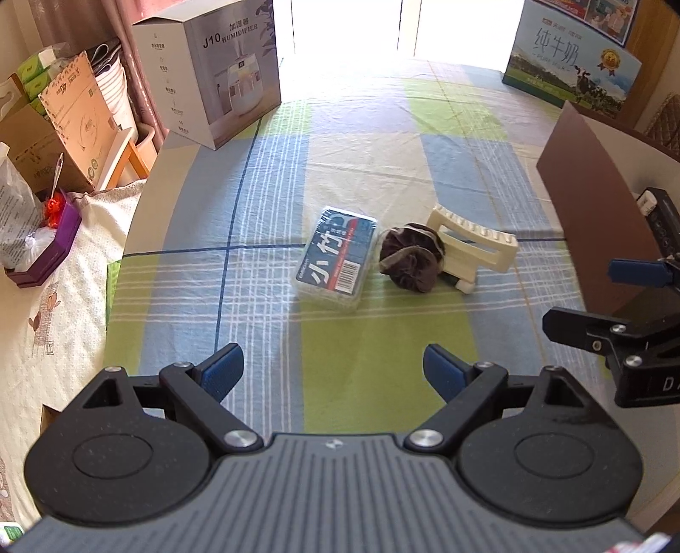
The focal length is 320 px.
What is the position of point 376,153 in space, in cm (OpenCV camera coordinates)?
(5.1, -13.9, 35.6)

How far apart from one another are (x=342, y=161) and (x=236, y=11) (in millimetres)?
218

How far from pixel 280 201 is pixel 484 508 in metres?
0.312

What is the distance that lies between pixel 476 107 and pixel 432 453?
0.519 metres

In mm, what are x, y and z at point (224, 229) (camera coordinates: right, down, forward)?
(-109, -41, 300)

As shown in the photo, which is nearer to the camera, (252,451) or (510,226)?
(252,451)

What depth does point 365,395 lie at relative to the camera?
224 mm

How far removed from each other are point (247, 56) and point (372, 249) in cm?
27.4

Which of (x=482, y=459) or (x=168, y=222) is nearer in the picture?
(x=482, y=459)

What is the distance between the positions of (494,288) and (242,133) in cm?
35.1

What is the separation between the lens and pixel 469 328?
25.1 centimetres

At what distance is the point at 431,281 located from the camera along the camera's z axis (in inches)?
9.79

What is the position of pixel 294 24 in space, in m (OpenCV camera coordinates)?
(-0.187, -1.180, 1.174)

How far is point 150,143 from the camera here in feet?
3.995

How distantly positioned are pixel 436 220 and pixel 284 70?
0.414 m

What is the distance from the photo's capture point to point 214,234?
0.976 feet

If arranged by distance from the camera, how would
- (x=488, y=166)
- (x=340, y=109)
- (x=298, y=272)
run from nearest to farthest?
(x=298, y=272) → (x=488, y=166) → (x=340, y=109)

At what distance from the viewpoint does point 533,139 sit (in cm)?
39.1

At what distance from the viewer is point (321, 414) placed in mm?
217

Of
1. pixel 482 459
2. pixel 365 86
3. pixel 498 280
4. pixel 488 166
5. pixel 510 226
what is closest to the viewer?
pixel 482 459

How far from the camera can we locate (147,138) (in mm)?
1181

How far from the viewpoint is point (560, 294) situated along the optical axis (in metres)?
0.265

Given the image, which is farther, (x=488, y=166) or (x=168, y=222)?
(x=488, y=166)
